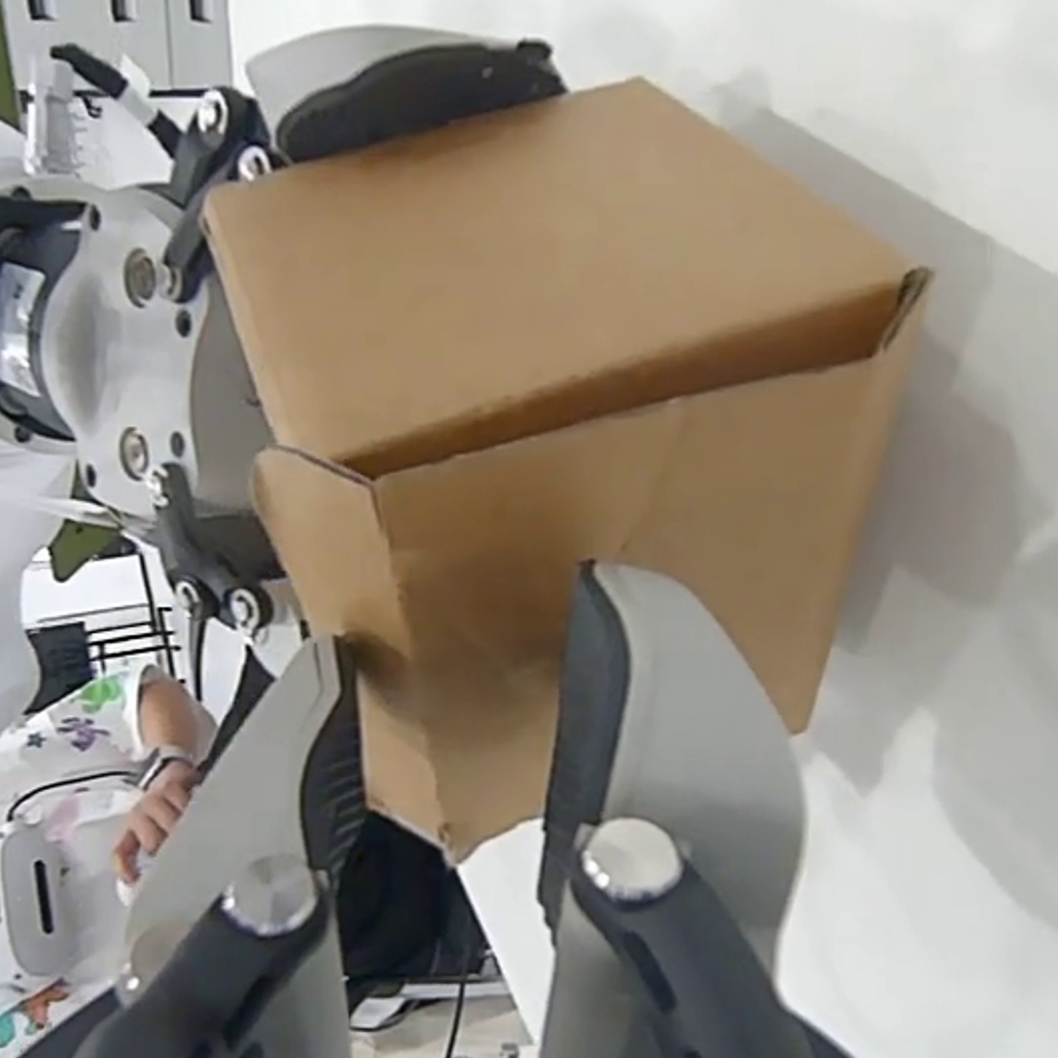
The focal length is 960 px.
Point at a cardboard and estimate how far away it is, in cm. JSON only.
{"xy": [540, 341], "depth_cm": 11.5}
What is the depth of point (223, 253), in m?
0.143
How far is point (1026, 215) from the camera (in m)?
0.125
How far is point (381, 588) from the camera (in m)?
0.115
